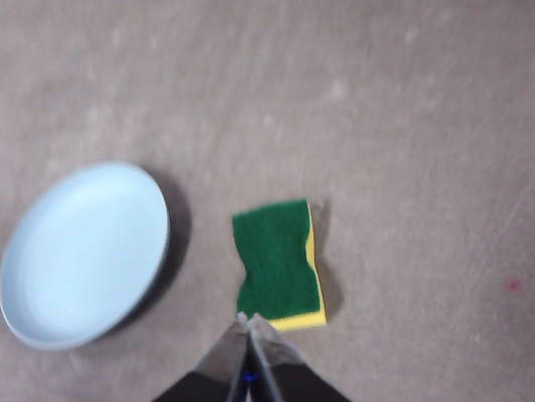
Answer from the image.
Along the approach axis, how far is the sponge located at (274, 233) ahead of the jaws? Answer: roughly 23.2cm
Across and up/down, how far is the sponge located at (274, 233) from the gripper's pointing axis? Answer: 2.1cm to the right, 5.5cm down
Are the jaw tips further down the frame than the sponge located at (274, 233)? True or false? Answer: true
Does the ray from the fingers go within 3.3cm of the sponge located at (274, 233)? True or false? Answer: false
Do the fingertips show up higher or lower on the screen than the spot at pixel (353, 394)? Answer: higher
